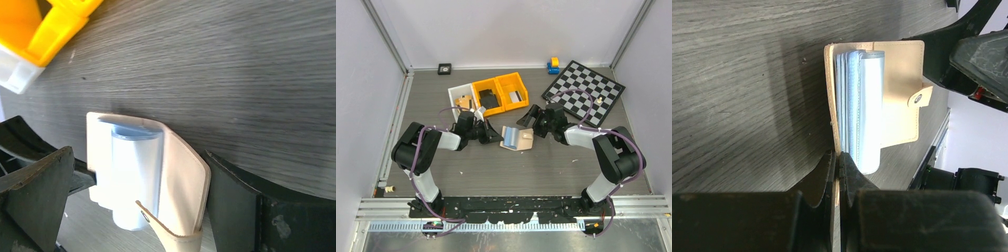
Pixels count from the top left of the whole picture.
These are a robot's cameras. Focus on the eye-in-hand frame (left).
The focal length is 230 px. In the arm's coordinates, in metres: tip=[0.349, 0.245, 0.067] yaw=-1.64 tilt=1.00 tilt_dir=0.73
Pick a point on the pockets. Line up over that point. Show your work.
Pockets: at (135, 168)
Spot straight below the gripper: (173, 141)
Error right in the picture ≈ -0.026 m
Error up in the picture ≈ -0.028 m
Picture right, in the arm's axes = (cos(yaw), sin(yaw)) = (cos(-1.64), sin(-1.64)) = (-0.069, -0.998)
Picture up, in the arm's axes = (-sin(yaw), cos(yaw)) = (0.998, -0.069)
Move = error right × picture right + error up × picture up = -0.026 × (-0.069, -0.998) + (-0.028) × (0.998, -0.069) = (-0.026, 0.028) m
New position = tip + move = (0.349, 0.245) + (-0.026, 0.028) = (0.323, 0.273) m
Distance to move = √((-0.026)² + 0.028²) = 0.038 m
Already lined up (within 0.02 m)? 0.038 ≥ 0.02, so no
